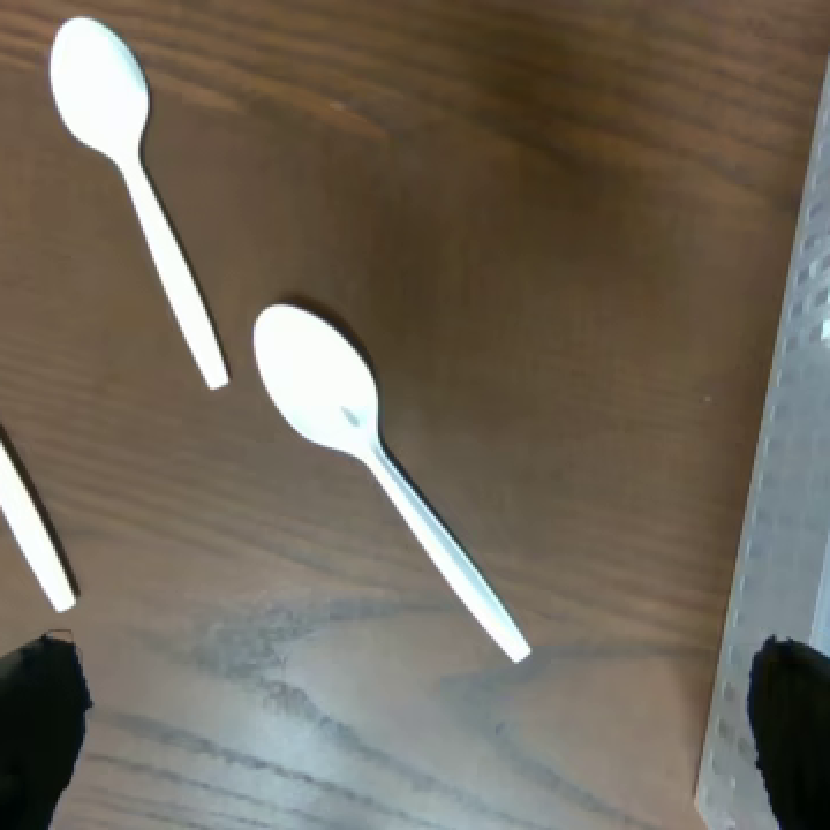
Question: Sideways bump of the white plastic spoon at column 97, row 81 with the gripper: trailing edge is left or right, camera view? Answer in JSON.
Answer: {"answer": "right"}

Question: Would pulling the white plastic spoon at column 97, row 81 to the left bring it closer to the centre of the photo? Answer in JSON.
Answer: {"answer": "no"}

